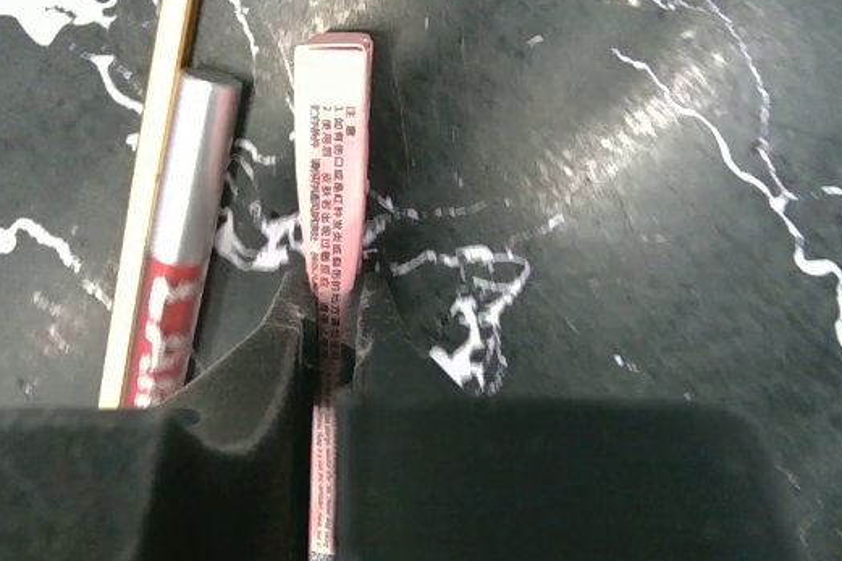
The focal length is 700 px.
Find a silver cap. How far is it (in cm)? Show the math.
Position in the image: (209, 91)
Edges: (177, 263), (213, 72)
Apparent size = sqrt((213 - 177)**2 + (263 - 72)**2) = 194 px
True size ~ 4.1 cm
Depth = focal length * true size / apparent size = 700 * 4.1 / 194 = 14.8 cm
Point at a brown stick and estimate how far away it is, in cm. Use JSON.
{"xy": [175, 21], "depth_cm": 14.3}
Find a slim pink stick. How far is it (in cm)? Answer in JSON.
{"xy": [332, 67], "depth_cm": 11.9}
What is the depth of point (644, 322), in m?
0.158
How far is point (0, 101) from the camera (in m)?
0.155
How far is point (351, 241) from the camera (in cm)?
12.9
